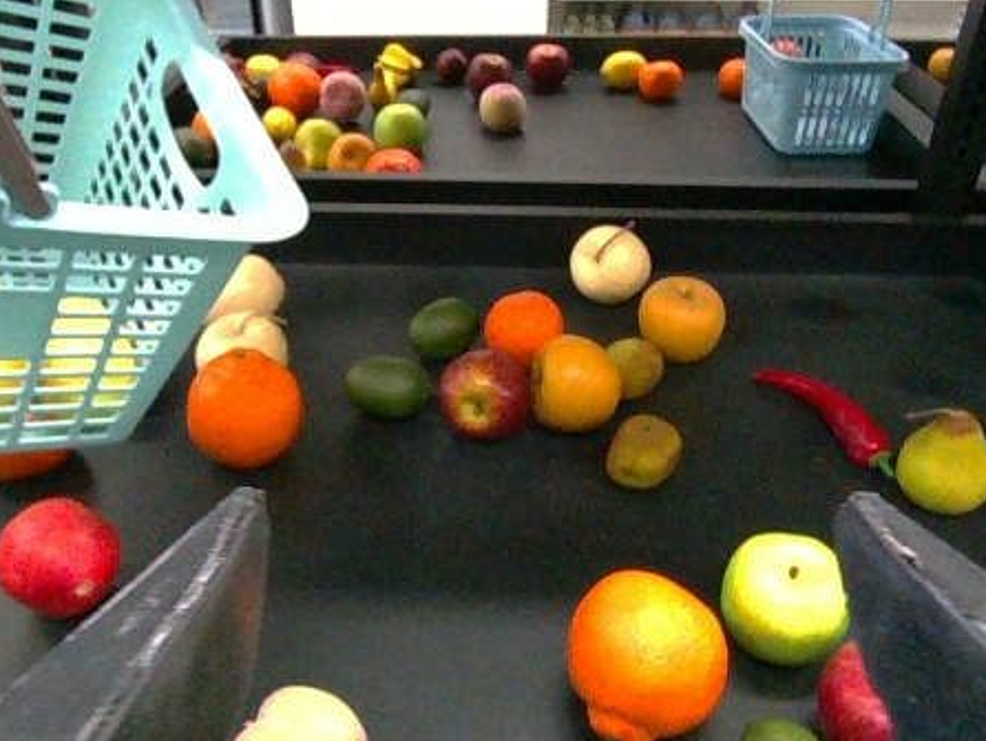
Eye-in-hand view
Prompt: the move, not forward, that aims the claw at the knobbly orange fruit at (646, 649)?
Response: right by 9.1 centimetres, then down by 34.3 centimetres

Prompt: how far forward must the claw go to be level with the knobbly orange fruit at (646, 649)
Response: 26.9 centimetres

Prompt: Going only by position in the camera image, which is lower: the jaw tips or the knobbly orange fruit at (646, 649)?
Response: the knobbly orange fruit at (646, 649)

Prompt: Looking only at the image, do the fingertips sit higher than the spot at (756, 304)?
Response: no

